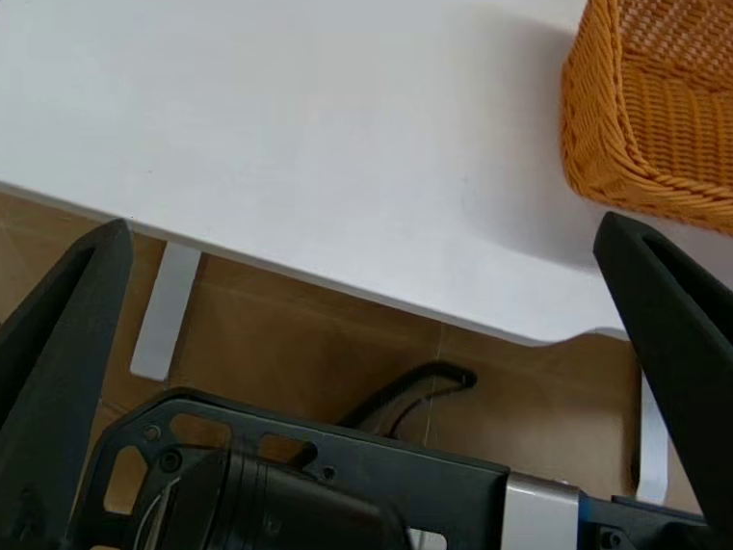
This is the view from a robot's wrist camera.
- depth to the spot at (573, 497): 383 millimetres
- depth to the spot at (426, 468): 369 millimetres
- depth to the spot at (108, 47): 375 millimetres
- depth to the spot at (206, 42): 398 millimetres
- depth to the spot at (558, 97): 485 millimetres
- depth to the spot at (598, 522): 383 millimetres
